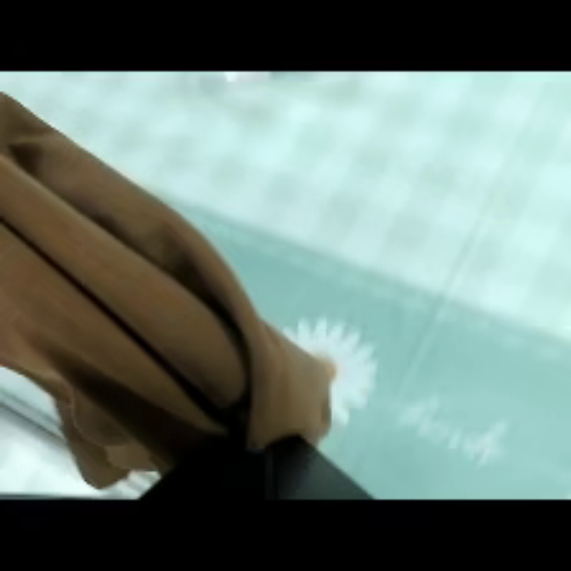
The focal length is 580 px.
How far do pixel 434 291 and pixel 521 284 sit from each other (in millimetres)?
83

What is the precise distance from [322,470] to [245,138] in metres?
0.610

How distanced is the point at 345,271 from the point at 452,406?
17.6cm

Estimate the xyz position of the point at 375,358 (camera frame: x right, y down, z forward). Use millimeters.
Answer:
(131, 42, 596)

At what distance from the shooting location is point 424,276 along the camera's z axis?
605 mm

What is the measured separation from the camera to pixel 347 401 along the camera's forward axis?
1.935ft

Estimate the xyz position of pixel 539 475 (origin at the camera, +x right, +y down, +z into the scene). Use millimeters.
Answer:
(263, 143, 531)

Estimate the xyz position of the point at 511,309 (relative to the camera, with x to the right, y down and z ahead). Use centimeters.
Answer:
(25.8, -0.7, 57.4)

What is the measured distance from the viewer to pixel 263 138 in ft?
2.287

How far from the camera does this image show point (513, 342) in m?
0.565

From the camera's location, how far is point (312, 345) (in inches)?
24.17

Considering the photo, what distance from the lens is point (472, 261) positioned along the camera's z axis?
1.993 ft

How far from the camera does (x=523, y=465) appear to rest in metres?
0.537

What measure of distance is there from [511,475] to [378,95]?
1.438 feet

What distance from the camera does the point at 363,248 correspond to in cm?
63.0

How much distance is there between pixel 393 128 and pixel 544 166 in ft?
0.536

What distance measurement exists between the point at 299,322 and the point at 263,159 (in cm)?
20.6

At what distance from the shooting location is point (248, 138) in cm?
70.1
